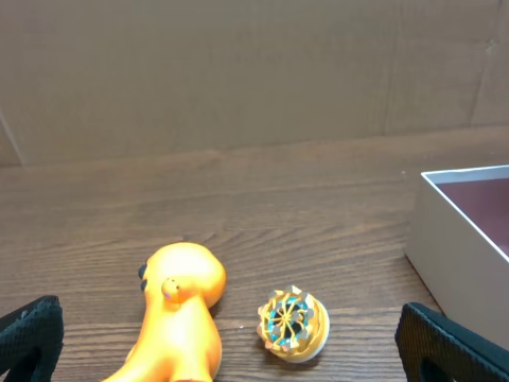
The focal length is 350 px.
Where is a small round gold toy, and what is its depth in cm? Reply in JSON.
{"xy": [293, 328], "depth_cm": 24.6}
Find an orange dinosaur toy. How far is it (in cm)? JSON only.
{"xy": [175, 353], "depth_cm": 20.3}
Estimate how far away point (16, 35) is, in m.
0.526
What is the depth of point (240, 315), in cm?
29.7
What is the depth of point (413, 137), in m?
0.572
